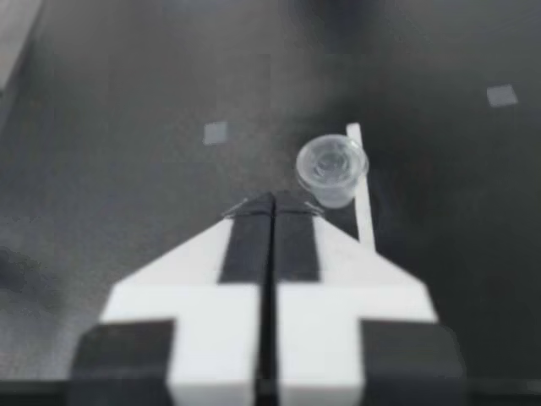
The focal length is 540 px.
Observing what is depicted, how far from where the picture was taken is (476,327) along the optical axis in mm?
294

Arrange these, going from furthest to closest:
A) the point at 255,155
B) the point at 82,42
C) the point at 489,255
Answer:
the point at 82,42
the point at 255,155
the point at 489,255

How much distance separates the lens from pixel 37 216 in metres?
0.41

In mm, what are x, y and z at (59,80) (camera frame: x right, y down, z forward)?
(-197, -123, 508)

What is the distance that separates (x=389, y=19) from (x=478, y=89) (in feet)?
0.37

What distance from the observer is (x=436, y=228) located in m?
0.34

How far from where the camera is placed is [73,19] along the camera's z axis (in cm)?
57.0

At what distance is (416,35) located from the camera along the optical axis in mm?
446

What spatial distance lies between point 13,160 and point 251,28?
238mm

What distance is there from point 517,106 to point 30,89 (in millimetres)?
423

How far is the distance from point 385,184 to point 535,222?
95 mm

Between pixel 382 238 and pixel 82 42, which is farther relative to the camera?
pixel 82 42

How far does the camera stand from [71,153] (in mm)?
442

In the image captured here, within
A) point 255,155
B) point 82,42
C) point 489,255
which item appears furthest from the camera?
point 82,42

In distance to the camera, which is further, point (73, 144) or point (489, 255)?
point (73, 144)

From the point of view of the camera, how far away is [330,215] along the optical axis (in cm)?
35.7

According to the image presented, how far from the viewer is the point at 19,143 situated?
18.31 inches

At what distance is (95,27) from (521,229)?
44.7 cm

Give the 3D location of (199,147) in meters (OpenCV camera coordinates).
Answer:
(-0.053, -0.049, 0.418)

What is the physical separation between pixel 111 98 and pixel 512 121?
1.074 ft

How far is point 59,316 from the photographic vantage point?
35.0 centimetres

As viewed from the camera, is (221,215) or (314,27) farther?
(314,27)

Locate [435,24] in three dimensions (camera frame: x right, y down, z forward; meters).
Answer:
(0.140, -0.156, 0.450)
